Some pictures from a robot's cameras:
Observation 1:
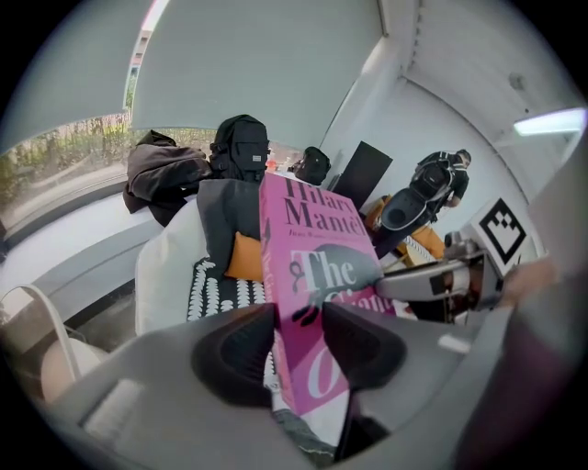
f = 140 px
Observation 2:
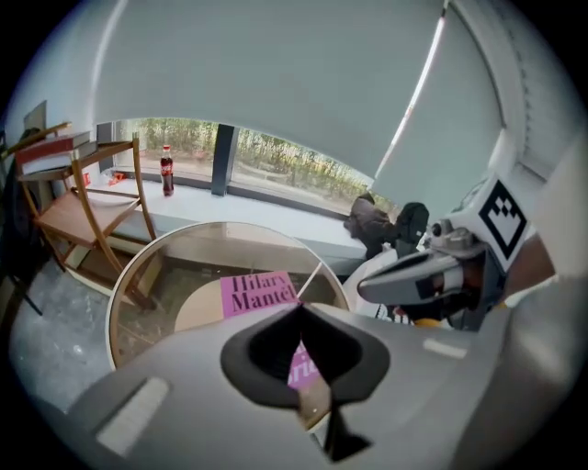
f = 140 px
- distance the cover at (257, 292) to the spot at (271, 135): 0.60 meters
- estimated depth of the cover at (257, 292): 0.28 meters
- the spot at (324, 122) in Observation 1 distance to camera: 1.24 meters
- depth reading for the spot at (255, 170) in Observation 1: 0.75 meters
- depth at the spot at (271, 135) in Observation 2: 0.52 meters
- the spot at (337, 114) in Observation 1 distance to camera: 1.29 meters
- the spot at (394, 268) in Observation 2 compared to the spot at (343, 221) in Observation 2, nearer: the spot at (394, 268) in Observation 2
